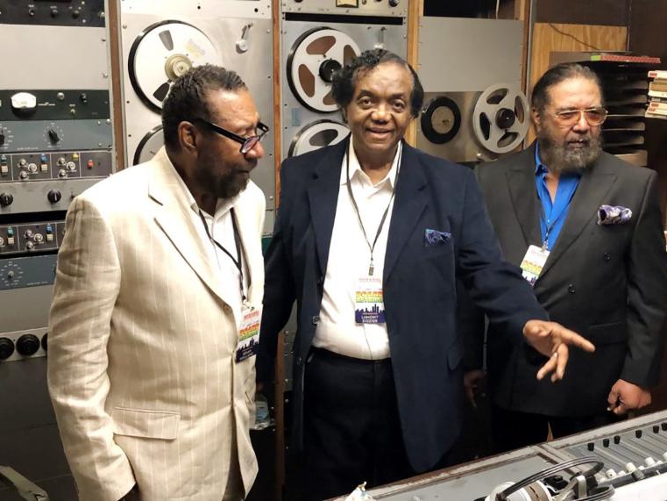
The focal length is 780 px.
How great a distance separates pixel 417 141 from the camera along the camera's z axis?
134 inches

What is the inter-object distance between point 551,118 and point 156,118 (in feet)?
4.63

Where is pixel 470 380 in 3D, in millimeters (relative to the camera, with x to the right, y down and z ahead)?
(419, 398, 2391)

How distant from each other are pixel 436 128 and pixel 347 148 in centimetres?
135

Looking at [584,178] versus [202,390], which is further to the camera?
[584,178]

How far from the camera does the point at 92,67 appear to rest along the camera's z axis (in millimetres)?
2736

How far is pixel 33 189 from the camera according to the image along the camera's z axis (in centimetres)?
272

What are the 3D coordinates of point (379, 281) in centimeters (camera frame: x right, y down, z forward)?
(12, 8, 199)

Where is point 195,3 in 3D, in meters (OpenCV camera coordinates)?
(-0.51, -0.91, 2.86)

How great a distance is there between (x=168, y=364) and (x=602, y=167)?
1481mm

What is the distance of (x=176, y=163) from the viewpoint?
5.44 feet

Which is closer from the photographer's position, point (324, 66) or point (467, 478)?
point (467, 478)

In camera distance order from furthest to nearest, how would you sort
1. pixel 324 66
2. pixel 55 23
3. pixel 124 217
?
pixel 324 66
pixel 55 23
pixel 124 217

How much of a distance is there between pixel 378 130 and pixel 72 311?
0.91 metres

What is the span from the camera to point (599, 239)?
2.30 meters

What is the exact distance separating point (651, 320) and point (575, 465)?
0.92 m

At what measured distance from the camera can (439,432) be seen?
6.81 feet

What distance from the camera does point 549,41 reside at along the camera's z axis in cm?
358

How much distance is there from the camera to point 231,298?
5.49 ft

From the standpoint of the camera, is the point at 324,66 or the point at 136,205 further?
the point at 324,66

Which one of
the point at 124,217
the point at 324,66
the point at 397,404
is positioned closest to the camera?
the point at 124,217

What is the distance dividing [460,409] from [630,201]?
805mm

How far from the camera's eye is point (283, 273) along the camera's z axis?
2171mm
